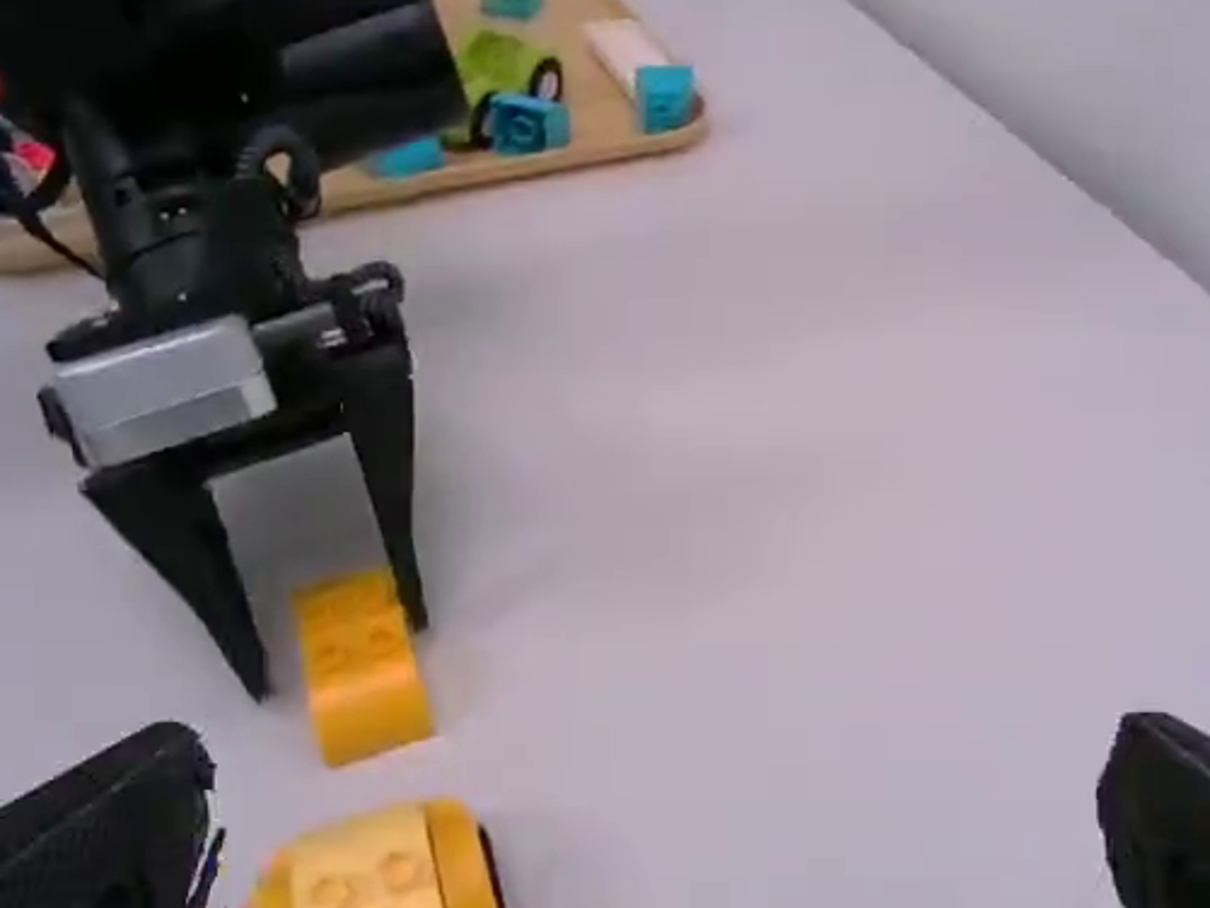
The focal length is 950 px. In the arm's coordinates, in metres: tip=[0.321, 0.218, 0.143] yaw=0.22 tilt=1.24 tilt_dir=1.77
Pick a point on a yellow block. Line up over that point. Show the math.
Yellow block: pixel (363, 670)
Going straight down, the gripper lands: below the image
Offset right in the image ~ -0.079 m
Offset up in the image ~ 0.101 m
Image right, in the arm's axes = (cos(yaw), sin(yaw)) = (cos(0.22), sin(0.22)) = (0.976, 0.218)
Image up, in the arm's axes = (-sin(yaw), cos(yaw)) = (-0.218, 0.976)
Move = offset right * image right + offset up * image up = -0.079 * (0.976, 0.218) + 0.101 * (-0.218, 0.976) = (-0.099, 0.081) m
New position = tip + move = (0.321, 0.218) + (-0.099, 0.081) = (0.222, 0.299) m
Length of the move = sqrt((-0.099)**2 + 0.081**2) = 0.128 m
Lined up before moving (within 0.02 m)? 0.128 >= 0.02, so no
